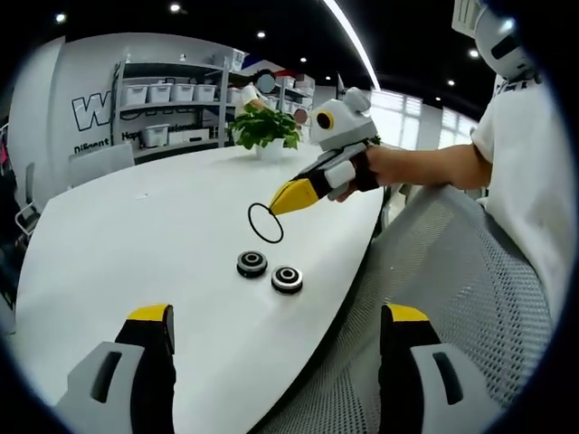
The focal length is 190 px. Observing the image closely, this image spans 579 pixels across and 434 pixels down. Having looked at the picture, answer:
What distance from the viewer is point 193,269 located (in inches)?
10.12

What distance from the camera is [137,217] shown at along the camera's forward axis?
368 millimetres

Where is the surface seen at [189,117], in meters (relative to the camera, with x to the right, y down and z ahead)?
(-1.522, -1.613, 2.400)

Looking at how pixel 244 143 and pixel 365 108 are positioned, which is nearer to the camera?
pixel 365 108

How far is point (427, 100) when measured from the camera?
3.56m

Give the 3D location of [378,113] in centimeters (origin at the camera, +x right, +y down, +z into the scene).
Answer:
(269.8, -314.8, 454.6)

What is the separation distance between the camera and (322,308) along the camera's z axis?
8.80 inches

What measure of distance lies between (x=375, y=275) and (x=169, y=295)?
311mm

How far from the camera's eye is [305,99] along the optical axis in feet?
14.04

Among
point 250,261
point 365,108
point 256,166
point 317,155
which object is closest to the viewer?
point 365,108

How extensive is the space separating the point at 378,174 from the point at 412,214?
12.0 centimetres

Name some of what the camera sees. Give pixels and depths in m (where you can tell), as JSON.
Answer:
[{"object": "ring", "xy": [253, 221]}, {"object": "potted plant", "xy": [264, 127], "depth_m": 0.854}]

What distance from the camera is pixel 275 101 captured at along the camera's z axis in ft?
10.86

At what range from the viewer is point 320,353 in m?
0.18

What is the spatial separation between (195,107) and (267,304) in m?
2.84

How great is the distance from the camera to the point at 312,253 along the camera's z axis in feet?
1.07

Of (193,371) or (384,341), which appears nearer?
(384,341)

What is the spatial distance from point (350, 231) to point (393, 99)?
5.96 m
